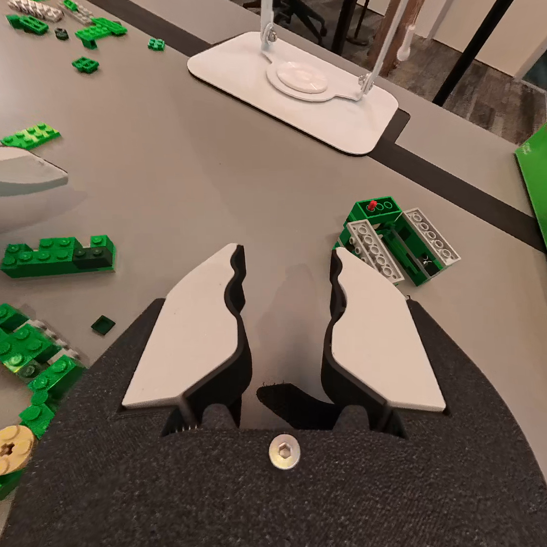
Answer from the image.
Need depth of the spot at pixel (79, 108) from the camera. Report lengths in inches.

That's 9.2in.

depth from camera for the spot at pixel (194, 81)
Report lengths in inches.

11.1in or so.

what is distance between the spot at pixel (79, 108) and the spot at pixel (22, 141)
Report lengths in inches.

About 2.2in, straight-line.

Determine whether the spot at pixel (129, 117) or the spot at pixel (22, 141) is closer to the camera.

The closer one is the spot at pixel (22, 141).

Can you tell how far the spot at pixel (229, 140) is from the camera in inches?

It's about 9.6in away.

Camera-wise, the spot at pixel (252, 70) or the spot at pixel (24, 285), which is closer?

Should be the spot at pixel (24, 285).

